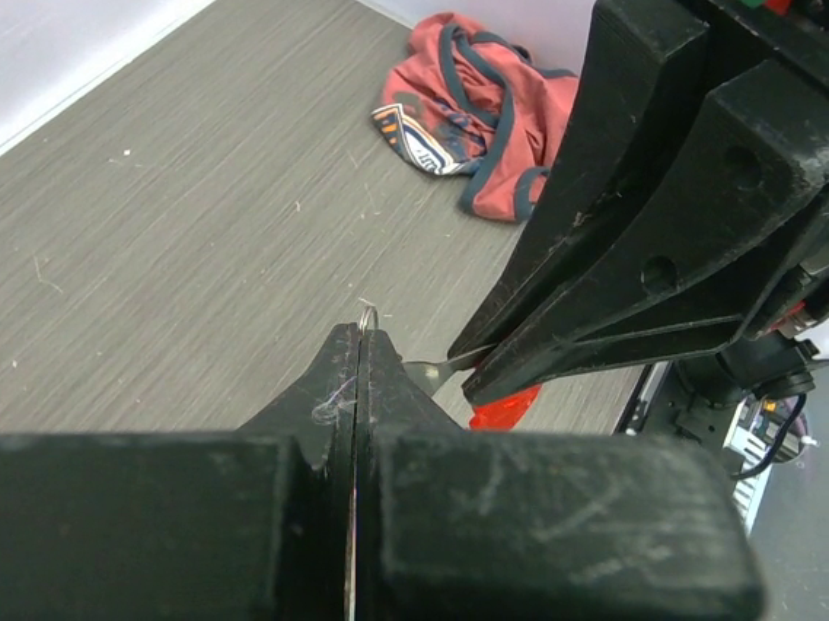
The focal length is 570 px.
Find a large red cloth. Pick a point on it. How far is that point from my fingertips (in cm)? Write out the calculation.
Where the fingertips would meet: pixel (354, 338), depth ≈ 14.9 cm
Large red cloth: pixel (468, 107), depth ≈ 66.8 cm
Ahead = object depth - fingertip depth = 66.8 - 14.9 = 51.9 cm
Right of the fingertips ≈ 12.6 cm
Down from the fingertips ≈ -21.2 cm
Straight-line distance = sqrt(ahead^2 + right^2 + down^2) = sqrt(51.9^2 + 12.6^2 + (-21.2)^2) = 57.5 cm
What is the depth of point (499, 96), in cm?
65.7
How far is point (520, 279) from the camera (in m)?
0.158
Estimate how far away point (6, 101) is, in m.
0.639
